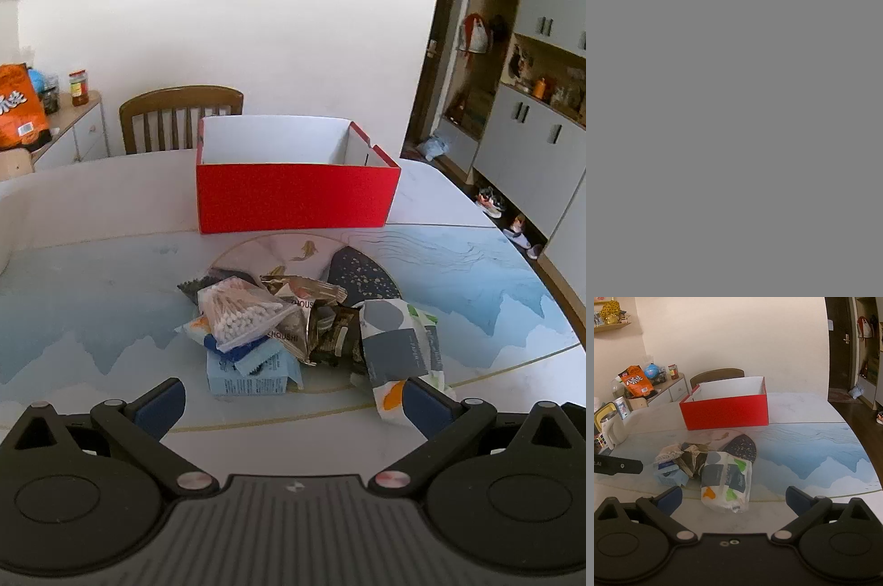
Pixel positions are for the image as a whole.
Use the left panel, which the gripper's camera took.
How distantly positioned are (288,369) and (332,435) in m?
0.07

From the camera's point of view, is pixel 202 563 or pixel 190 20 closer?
pixel 202 563

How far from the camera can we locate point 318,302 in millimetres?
346

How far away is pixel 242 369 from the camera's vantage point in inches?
10.89

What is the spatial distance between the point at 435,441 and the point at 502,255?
0.57 meters

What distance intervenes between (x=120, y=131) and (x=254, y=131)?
91.8cm

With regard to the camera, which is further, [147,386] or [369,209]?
[369,209]

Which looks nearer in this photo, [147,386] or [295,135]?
[147,386]

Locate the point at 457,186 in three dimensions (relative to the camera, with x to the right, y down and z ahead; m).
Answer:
(1.388, -0.906, 2.511)

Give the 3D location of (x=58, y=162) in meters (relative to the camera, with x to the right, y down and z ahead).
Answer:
(-0.659, -0.373, 0.731)

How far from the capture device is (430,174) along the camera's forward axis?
716 mm

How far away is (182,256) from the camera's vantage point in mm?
430

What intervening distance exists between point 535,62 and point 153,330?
3086 millimetres

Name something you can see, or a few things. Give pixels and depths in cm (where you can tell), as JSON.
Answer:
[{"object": "open red box", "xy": [297, 198], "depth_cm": 45.0}, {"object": "pale blue carton", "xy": [248, 377], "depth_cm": 28.2}, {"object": "orange snack bag", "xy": [9, 107]}, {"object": "patterned tissue pack", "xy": [401, 351], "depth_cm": 28.5}, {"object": "wooden chair", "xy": [181, 117], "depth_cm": 111.9}]

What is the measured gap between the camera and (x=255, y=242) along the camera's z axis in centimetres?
46.3

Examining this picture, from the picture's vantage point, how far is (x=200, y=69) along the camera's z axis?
3.364 ft

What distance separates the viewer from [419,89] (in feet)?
8.73

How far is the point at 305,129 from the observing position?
578 mm
